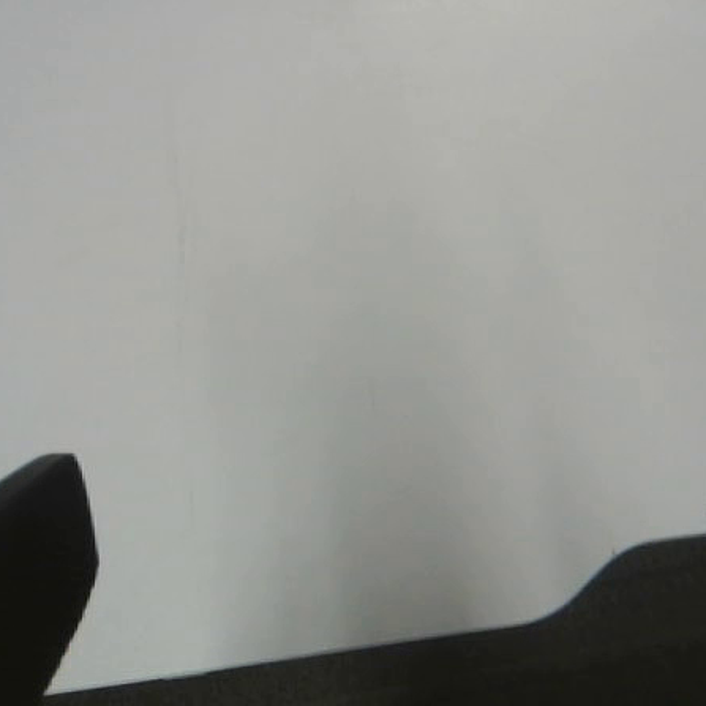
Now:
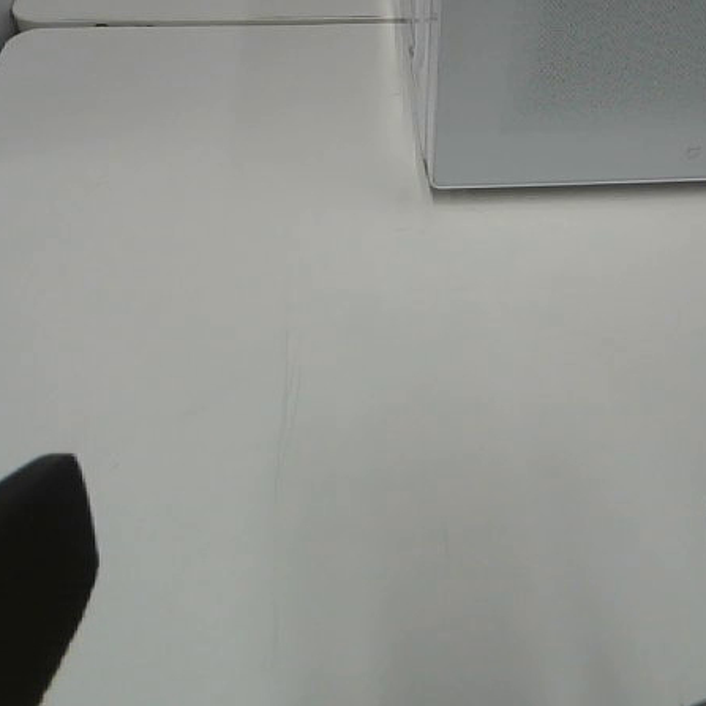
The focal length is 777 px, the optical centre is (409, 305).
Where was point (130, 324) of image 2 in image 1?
out of view
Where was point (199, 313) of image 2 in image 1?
[53, 129]
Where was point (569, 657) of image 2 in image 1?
[495, 507]
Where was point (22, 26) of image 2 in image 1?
out of view
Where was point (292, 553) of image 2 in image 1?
[194, 417]
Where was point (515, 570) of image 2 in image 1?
[439, 420]
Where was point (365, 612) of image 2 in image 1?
[279, 475]
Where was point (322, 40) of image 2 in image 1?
out of view
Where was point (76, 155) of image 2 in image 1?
out of view
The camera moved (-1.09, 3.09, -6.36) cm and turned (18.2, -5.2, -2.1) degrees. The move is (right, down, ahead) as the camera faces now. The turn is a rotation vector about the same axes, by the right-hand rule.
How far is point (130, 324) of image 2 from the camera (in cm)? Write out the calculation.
In image 1: out of view, so can't triangulate
Depth by eye ≈ 47.8 cm
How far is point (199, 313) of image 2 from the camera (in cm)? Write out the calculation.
In image 1: (53, 129)
Lens distortion: small
Without the rotation = (53, 129) rotated by (-18.2, 5.2, 2.1) degrees = (144, 370)
Parallax in y = 370 - 313 = 57 px
Pixels from centre = 370 - 305 = 65 px
Depth = (focal length * move down - pixels from centre * move ahead) / parallax = (777 * 3.09 - 65 * (-6.36)) / 57 = (2400.93 - (-413.4)) / 57 = 2814.33 / 57 = 49.4 cm
